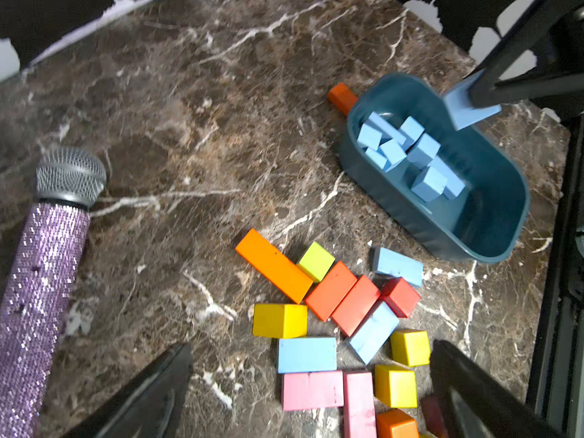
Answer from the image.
- Which sits further from the lens, the surface at (111, 214) or the surface at (578, 315)?
= surface at (578, 315)
- Tell me the distance between the camera and the surface at (376, 56). [mm] Number only.
= 422
- Could you estimate how far the surface at (487, 301) is from the camera in mm? Number only.
= 318
- Depth to the surface at (567, 123), please. [mm] Number only.
= 490
- From the camera, how far is the surface at (338, 350) in mm? Number only.
= 267
